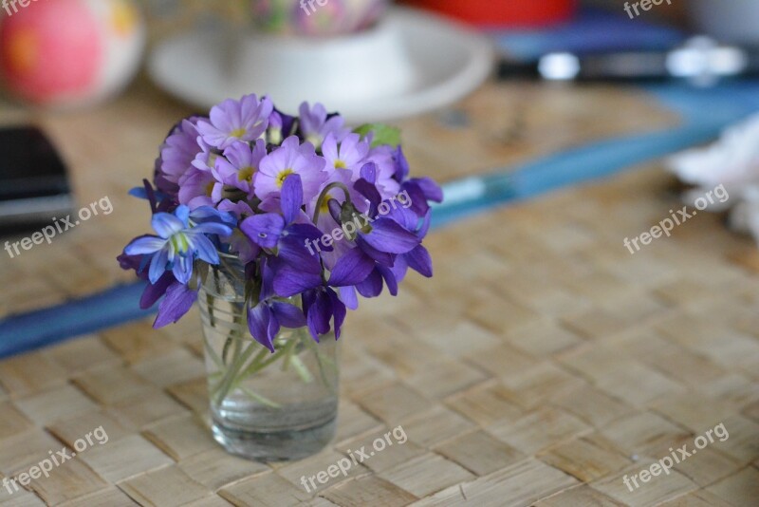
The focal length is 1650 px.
how far away is the clear drinking glass from the camera in this shot
Tell me briefly. The camera is separated from the clear drinking glass by 19.3 inches.
How broad is the clear drinking glass? Tell me briefly. The width across the clear drinking glass works out to 1.6 inches.
depth from camera for the small bouquet
Tell me briefly. In camera coordinates, the small bouquet has a depth of 17.9 inches.
Estimate the physical length of the violet flower near (177, 244) from the picture. Tell me briefly. The span of the violet flower near (177, 244) along its longest direction is 1.2 inches.
How much is the width of the small bouquet? Tell me briefly. The span of the small bouquet from edge to edge is 3.2 inches.
What's your best estimate of how long the clear drinking glass is? Tell me briefly. Tip to tip, the clear drinking glass measures about 2.4 inches.
